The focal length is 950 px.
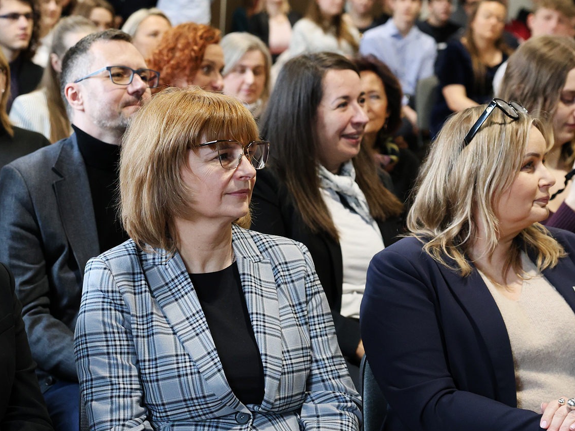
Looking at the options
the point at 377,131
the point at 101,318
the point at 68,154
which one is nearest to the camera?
the point at 101,318

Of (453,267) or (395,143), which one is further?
(395,143)

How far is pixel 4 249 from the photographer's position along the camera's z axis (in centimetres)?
230

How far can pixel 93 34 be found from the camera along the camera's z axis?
2.75m

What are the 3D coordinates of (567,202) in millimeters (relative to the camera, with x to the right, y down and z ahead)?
(733, -34, 2587)

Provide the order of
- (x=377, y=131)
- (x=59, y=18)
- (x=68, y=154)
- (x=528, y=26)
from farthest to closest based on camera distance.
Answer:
1. (x=528, y=26)
2. (x=59, y=18)
3. (x=377, y=131)
4. (x=68, y=154)

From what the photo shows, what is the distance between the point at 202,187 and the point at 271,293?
0.25 meters

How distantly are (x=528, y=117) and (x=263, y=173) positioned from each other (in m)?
0.84

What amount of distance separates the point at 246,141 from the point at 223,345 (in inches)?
16.2

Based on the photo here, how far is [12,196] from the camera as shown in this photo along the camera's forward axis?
92.0 inches

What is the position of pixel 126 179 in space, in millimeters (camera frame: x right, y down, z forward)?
(-325, -73, 1895)

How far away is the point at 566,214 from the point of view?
2.58 meters

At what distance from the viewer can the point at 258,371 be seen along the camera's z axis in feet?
5.92

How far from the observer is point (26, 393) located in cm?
174

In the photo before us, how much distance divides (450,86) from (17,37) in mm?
2303

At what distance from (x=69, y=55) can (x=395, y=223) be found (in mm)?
1093

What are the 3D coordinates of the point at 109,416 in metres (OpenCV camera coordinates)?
(-0.32, 0.36, 1.69)

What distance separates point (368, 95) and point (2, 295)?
1.81 m

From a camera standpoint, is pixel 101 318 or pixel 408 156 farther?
pixel 408 156

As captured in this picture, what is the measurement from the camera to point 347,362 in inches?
103

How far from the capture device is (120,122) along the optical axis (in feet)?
8.35

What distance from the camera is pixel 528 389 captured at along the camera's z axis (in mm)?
1893
